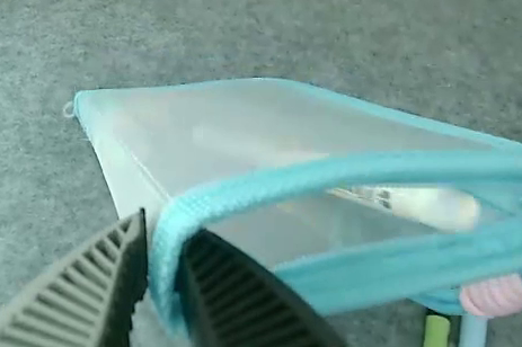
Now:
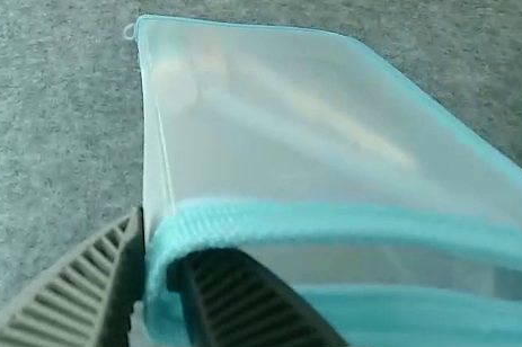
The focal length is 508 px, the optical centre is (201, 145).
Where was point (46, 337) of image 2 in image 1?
on the gripper
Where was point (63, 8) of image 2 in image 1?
[12, 54]
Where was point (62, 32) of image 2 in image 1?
[12, 77]
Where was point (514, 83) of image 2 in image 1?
[424, 106]
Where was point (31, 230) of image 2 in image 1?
out of view
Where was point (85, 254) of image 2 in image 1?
on the gripper
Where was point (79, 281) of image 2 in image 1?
on the gripper
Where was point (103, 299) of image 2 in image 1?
on the gripper
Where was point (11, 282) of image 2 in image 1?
out of view
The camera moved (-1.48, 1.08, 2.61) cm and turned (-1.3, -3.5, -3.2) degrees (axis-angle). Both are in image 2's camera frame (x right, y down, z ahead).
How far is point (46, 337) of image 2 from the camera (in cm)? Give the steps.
Same point in image 1: it moves with the camera, so can't triangulate
Depth by eye ~ 8.6 cm
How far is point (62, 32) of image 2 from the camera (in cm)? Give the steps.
Same point in image 1: (12, 77)
Lens distortion: small
Without the rotation = (12, 77) rotated by (1.3, 3.5, 3.2) degrees = (50, 57)
Shift in y = 57 - 32 = 25 px
Pixels from centre = 57 - 145 = -88 px
Depth = (focal length * move down - pixels from centre * move ahead) / shift = (508 * 1.08 - (-88) * 2.61) / 25 = (548.64 - (-229.68)) / 25 = 778.32 / 25 = 31.1 cm
